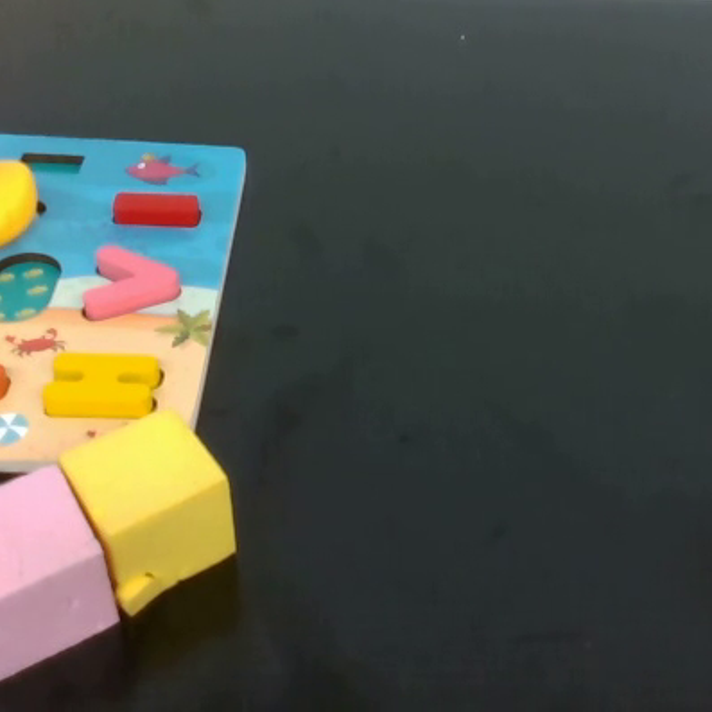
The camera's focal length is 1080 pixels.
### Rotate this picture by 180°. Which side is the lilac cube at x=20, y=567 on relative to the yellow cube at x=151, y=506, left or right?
right

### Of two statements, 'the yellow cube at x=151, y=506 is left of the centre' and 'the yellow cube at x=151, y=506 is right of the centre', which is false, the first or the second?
the second

